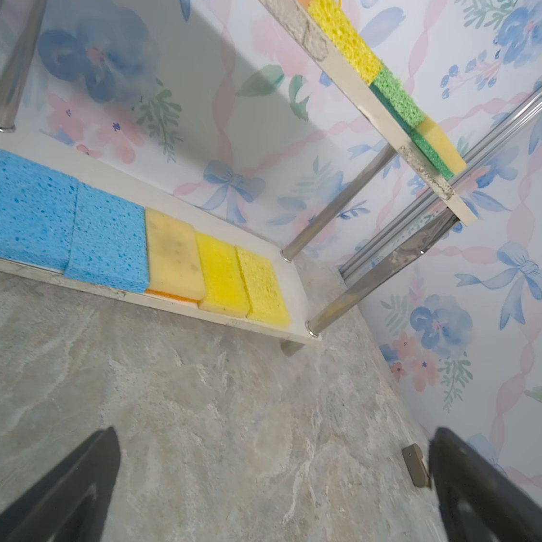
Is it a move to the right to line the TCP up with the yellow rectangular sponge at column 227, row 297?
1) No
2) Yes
1) No
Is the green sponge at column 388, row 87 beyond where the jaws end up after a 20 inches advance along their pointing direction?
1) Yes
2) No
2) No
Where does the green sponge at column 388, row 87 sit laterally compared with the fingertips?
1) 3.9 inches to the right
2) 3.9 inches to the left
1) 3.9 inches to the right
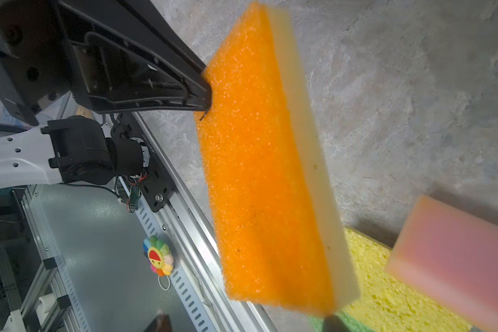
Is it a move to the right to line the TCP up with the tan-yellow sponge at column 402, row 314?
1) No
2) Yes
2) Yes
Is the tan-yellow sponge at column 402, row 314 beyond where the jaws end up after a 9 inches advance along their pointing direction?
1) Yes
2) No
2) No
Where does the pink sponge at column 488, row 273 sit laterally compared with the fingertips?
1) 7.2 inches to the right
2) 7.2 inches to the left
1) 7.2 inches to the right
